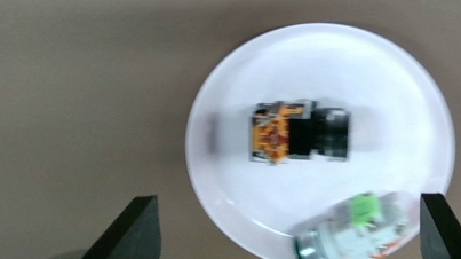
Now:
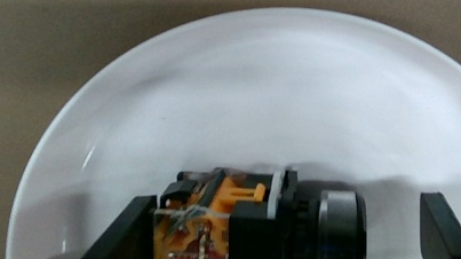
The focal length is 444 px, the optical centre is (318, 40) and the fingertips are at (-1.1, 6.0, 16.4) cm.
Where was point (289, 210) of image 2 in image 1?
[315, 116]
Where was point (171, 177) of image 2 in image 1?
[256, 105]
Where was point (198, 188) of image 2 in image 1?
[271, 108]
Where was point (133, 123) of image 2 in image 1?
[238, 79]
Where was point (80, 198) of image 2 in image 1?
[215, 114]
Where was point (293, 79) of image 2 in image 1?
[315, 56]
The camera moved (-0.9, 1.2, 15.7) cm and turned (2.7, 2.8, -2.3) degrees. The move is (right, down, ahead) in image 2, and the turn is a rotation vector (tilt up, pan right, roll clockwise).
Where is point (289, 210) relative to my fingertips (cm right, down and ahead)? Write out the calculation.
In image 1: (315, 116)
Lens distortion: small
Without the rotation = (315, 116) rotated by (-2.7, -2.8, 2.3) degrees = (290, 137)
Parallax in y = 137 - 210 = -73 px
Pixels from centre = 137 - 40 = 97 px
Depth = (focal length * move down - pixels from centre * move ahead) / parallax = (444 * 1.2 - 97 * 15.7) / (-73) = (532.8 - 1522.9) / (-73) = -990.1 / (-73) = 13.6 cm
Right of the camera = (x - centre x) * depth / focal length = (289 - 318) * 13.6 / 444 = -0.9 cm
Down from the camera = (y - centre y) * depth / focal length = (210 - 40) * 13.6 / 444 = 5.2 cm
From the fingertips = (right, down, depth) - fingertips = (-0.9, 5.2, 13.6) - (-1.1, 6.0, 16.4) = (0.2, -0.8, -2.8) cm
Between the fingers? maybe
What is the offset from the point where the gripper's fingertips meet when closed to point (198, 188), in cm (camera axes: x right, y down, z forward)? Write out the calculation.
In image 1: (271, 108)
Lens distortion: small
Without the rotation = (271, 108) rotated by (-2.7, -2.8, 2.3) degrees = (245, 128)
Parallax in y = 128 - 188 = -60 px
Pixels from centre = 128 - 40 = 88 px
Depth = (focal length * move down - pixels from centre * move ahead) / parallax = (444 * 1.2 - 88 * 15.7) / (-60) = (532.8 - 1381.6) / (-60) = -848.8 / (-60) = 14.1 cm
Right of the camera = (x - centre x) * depth / focal length = (198 - 318) * 14.1 / 444 = -3.8 cm
Down from the camera = (y - centre y) * depth / focal length = (188 - 40) * 14.1 / 444 = 4.7 cm
From the fingertips = (right, down, depth) - fingertips = (-3.8, 4.7, 14.1) - (-1.1, 6.0, 16.4) = (-2.7, -1.3, -2.3) cm
Between the fingers? maybe
